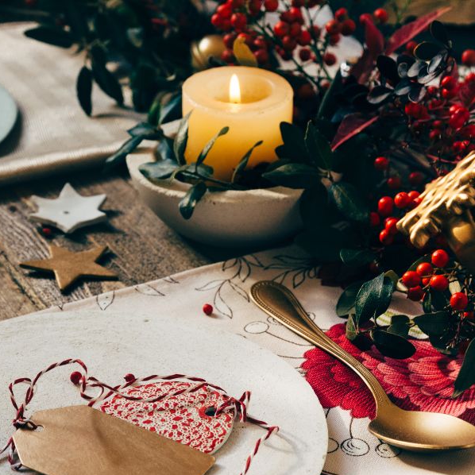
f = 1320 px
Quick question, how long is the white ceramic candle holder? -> The physical length of the white ceramic candle holder comes to roughly 11.2 cm.
